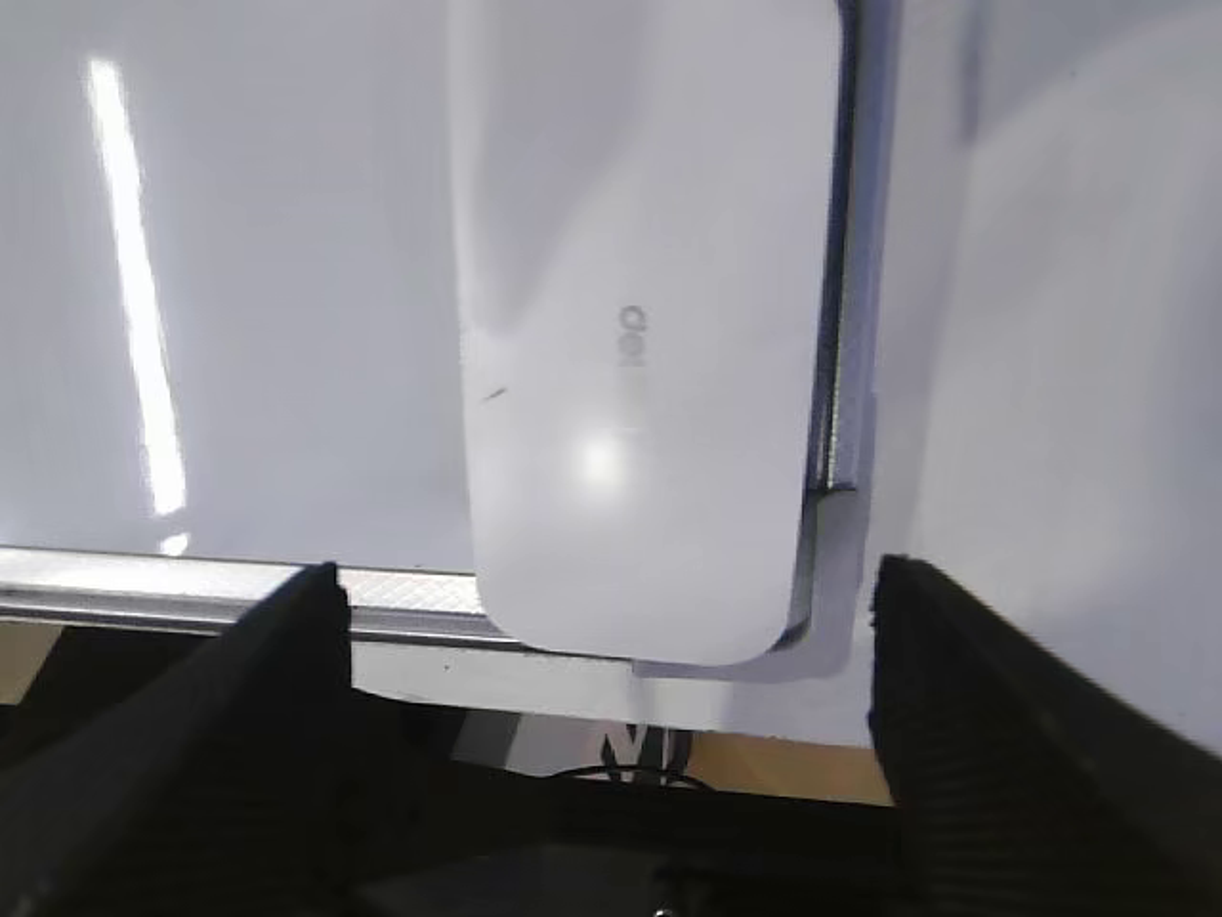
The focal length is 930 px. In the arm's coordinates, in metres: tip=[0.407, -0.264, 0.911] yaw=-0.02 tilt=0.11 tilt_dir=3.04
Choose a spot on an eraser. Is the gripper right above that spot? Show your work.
Eraser: pixel (642, 325)
Spot straight below the gripper: (630, 456)
Gap right in the picture ≈ 0.002 m
Gap up in the picture ≈ 0.024 m
Picture right, in the arm's axes = (cos(yaw), sin(yaw)) = (cos(-0.02), sin(-0.02)) = (1.000, -0.020)
Picture up, in the arm's axes = (-sin(yaw), cos(yaw)) = (0.020, 1.000)
Move = gap right × picture right + gap up × picture up = 0.002 × (1.000, -0.020) + 0.024 × (0.020, 1.000) = (0.002, 0.024) m
Goal = tip + move = (0.407, -0.264) + (0.002, 0.024) = (0.409, -0.240) m
Length of the move = √(0.002² + 0.024²) = 0.024 m
Lined up (within 0.02 m)? 0.024 ≥ 0.02, so no
